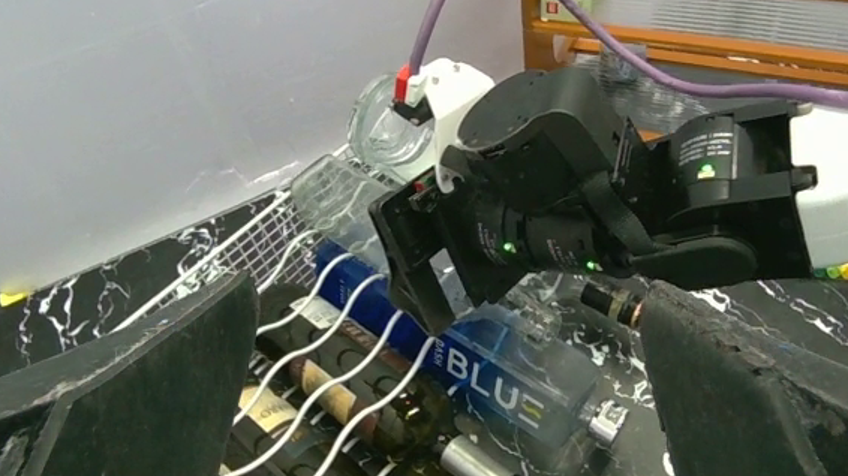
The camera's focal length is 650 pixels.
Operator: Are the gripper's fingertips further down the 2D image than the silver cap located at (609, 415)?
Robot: no
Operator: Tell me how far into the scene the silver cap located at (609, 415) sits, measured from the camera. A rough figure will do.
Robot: 496 millimeters
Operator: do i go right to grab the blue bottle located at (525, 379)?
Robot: yes
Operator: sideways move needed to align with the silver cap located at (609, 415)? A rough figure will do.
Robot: right 121 millimeters
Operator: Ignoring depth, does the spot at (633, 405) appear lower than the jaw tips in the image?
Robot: yes
